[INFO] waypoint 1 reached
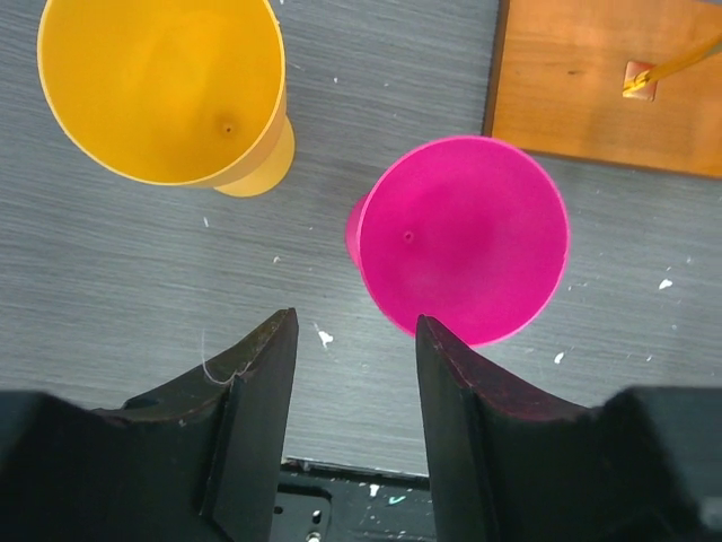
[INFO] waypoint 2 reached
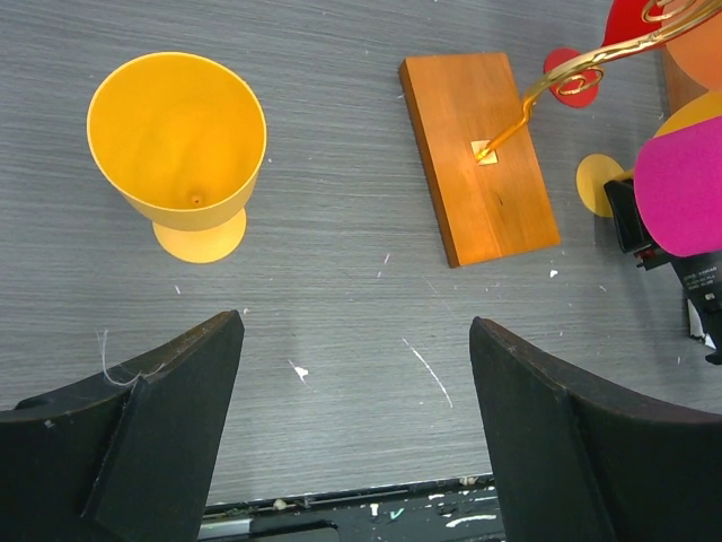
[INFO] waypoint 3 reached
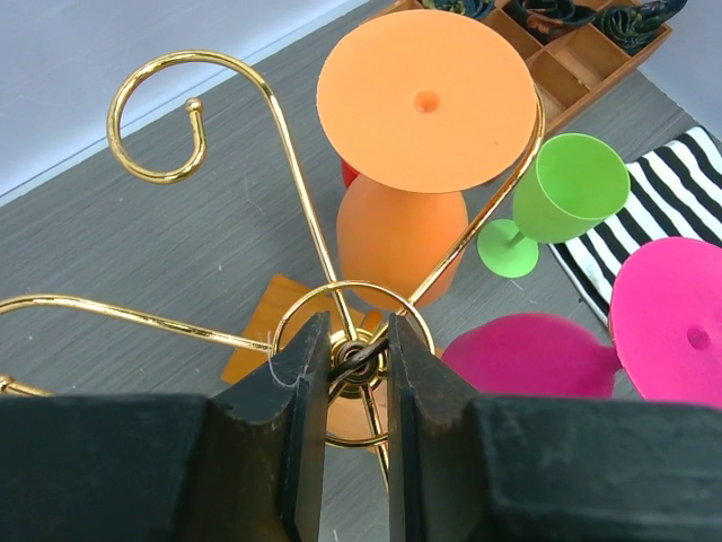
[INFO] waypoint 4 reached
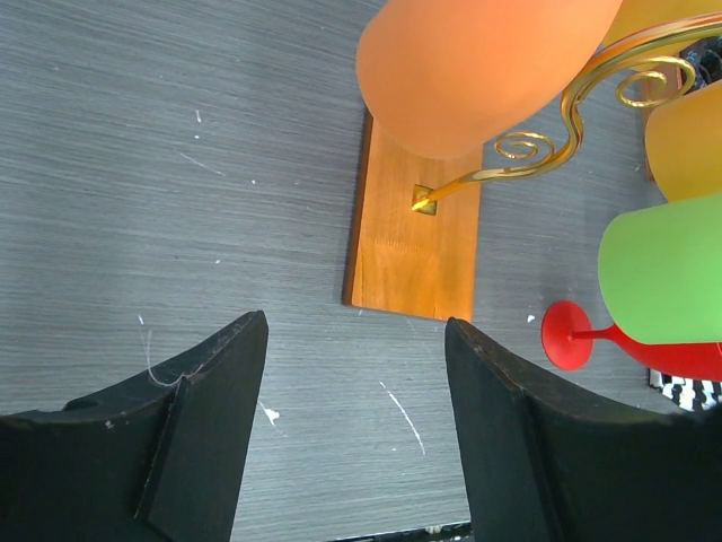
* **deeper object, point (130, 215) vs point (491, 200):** Point (491, 200)
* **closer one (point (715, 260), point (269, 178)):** Point (715, 260)
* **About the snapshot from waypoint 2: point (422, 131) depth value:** 16.7 inches
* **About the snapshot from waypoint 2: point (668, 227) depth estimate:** 10.8 inches
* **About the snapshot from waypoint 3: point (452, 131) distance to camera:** 5.9 inches
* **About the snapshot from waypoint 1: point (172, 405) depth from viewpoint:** 2.8 inches
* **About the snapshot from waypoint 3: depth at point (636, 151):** 23.0 inches
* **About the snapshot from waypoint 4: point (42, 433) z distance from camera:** 1.8 inches
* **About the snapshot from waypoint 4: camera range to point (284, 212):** 14.6 inches
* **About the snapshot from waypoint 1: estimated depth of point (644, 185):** 13.7 inches
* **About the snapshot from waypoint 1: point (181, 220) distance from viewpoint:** 12.5 inches
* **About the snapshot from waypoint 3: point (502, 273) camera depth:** 20.2 inches
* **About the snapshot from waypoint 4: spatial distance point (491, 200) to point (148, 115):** 12.9 inches
